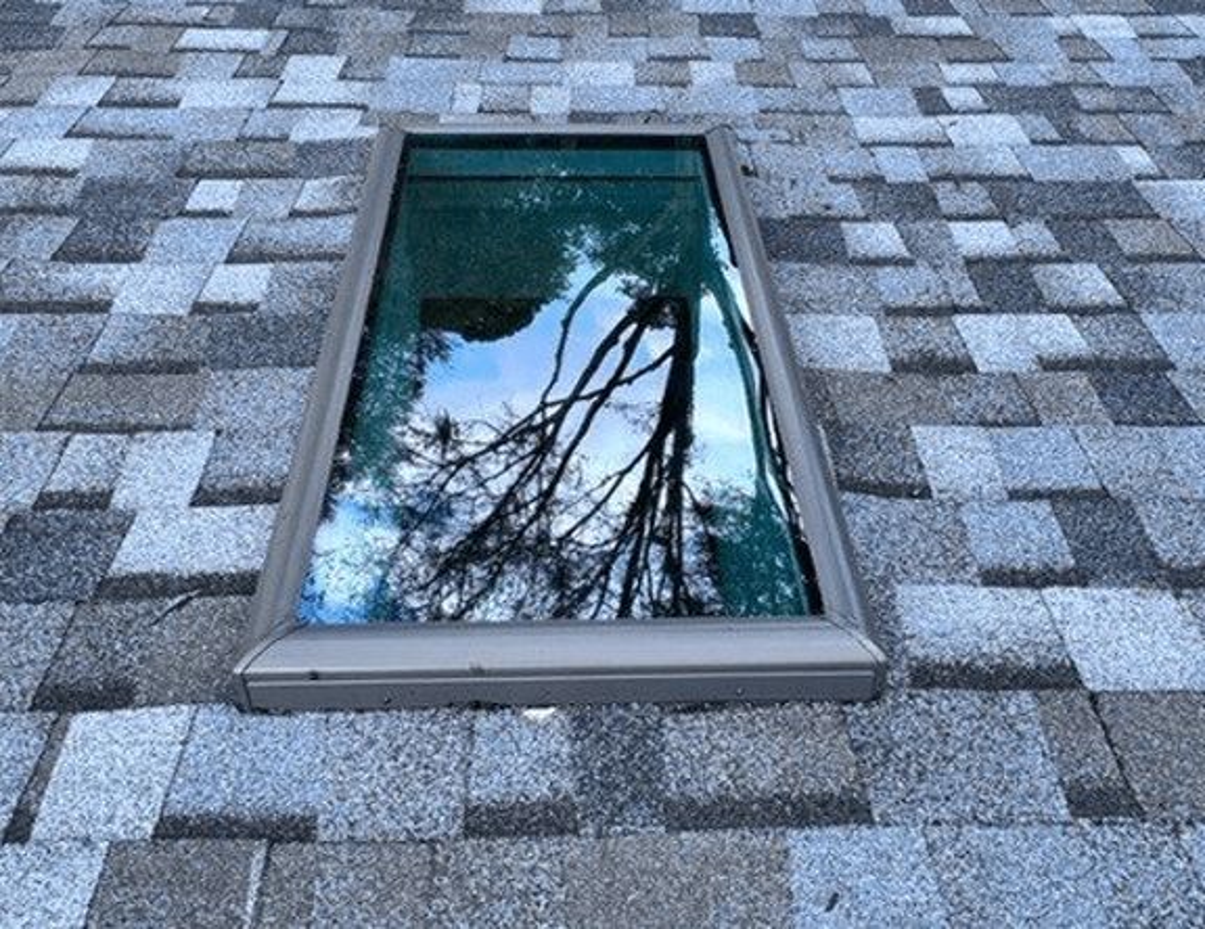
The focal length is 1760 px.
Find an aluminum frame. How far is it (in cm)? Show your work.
Pixel: (555, 647)
Endpoints: (279, 528), (844, 540)
Size in the image = sqrt((844 - 279)^2 + (540 - 528)^2) = 565 px
Real size: about 58.0 cm
Distance = focal length * real size / size in the image = 1760 * 58.0 / 565 = 180.7 cm
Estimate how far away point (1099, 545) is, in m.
2.03
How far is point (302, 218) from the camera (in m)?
2.64
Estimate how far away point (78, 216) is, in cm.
262.9
